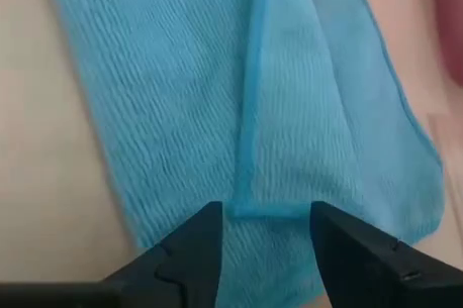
- L/R offset to the light blue microfiber towel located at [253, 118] from the tips? Tell me briefly.
- 0.4 centimeters left, more or less.
- How far is the light blue microfiber towel from the tool's pointing line, up or down, in the wrist camera image? Tell me briefly.
- Just 2.4 centimeters up.
- Tell me how much farther the gripper must advance to line up with the light blue microfiber towel. Tell me briefly.
- About 3.0 centimeters.
